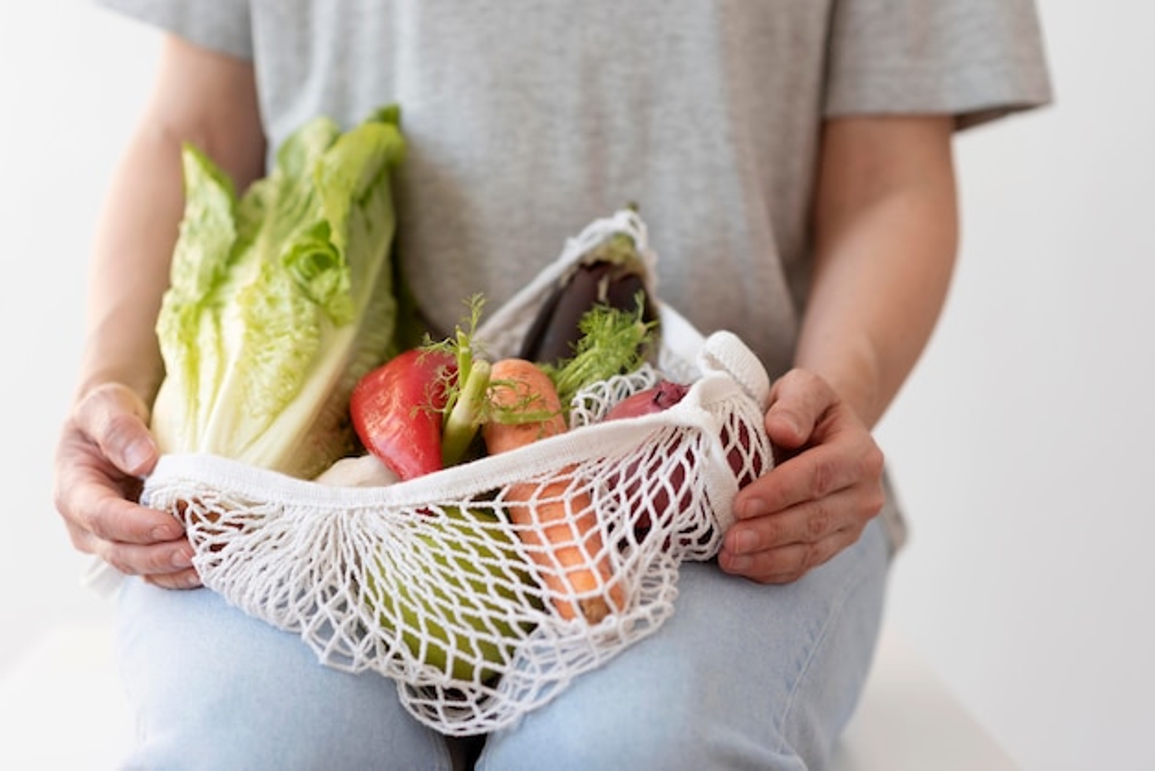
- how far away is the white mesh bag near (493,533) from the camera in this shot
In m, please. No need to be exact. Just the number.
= 1.10
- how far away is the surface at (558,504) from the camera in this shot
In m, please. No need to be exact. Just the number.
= 1.09
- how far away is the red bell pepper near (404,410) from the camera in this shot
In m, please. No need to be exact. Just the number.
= 1.13
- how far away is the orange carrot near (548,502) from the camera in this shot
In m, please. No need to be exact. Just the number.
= 1.08
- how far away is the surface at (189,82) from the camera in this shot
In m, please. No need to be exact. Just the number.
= 1.47
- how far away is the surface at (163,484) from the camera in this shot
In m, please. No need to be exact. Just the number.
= 1.13
